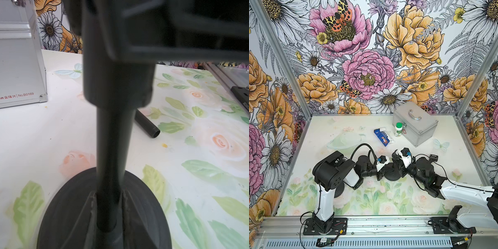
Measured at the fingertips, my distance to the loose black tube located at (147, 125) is 155 mm.
